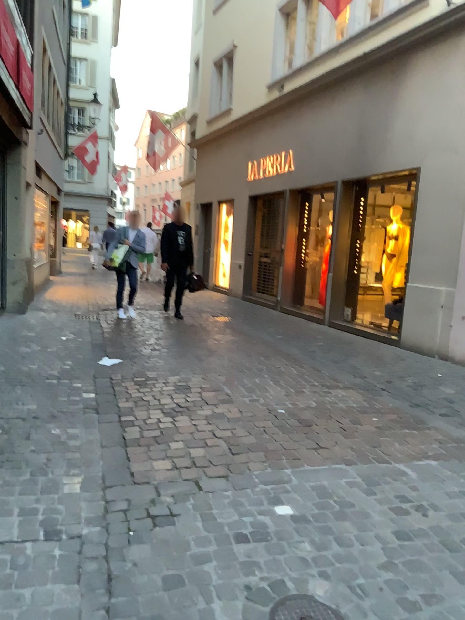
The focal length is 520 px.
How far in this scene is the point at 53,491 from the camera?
251 centimetres

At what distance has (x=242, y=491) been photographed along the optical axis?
262cm

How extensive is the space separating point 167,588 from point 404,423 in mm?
2476

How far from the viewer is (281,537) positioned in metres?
2.23

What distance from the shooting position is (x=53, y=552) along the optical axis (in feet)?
6.71

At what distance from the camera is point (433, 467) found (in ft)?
10.1

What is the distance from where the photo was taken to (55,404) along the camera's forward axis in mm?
3861

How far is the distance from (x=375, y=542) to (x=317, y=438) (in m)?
1.20

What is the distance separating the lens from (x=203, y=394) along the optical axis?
428cm

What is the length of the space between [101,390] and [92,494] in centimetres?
185

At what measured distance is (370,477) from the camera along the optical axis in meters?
2.88

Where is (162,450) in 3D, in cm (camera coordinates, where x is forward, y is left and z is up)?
(310, 42, -88)

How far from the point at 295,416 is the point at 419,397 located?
4.56 feet

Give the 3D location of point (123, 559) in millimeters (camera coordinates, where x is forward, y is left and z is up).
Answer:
(2037, 426, -1011)

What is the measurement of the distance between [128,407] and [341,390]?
75.4 inches

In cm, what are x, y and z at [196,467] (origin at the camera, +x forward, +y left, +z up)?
(288, 20, -92)

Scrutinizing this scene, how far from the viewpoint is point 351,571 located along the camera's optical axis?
201cm
